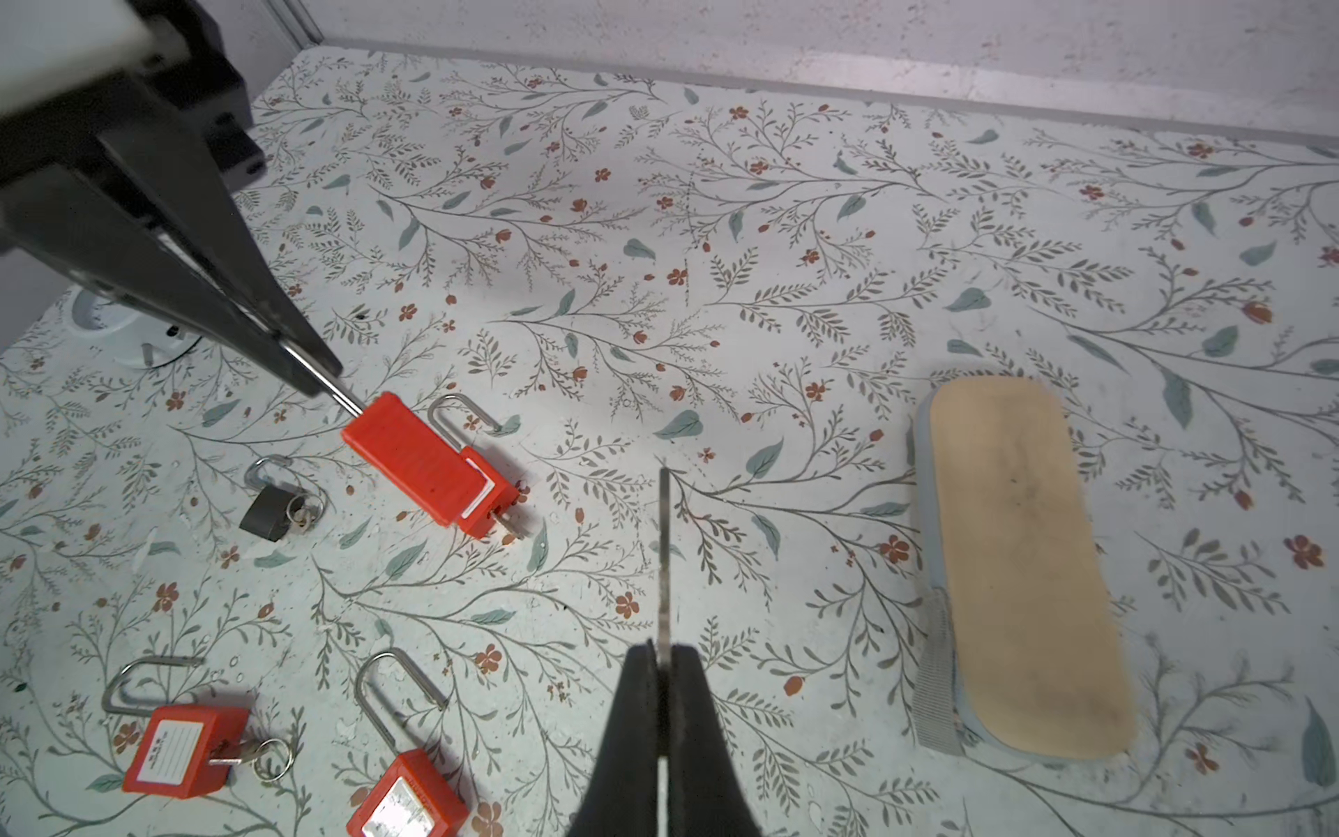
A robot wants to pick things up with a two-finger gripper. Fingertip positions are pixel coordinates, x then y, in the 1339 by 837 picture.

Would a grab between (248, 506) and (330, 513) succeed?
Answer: Yes

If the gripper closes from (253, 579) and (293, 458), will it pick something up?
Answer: Yes

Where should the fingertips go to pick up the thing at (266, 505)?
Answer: [[261, 557], [308, 481]]

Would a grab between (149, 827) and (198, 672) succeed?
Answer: Yes

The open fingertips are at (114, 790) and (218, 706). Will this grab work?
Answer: No

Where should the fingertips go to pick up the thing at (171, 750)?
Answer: [[178, 816], [228, 683]]

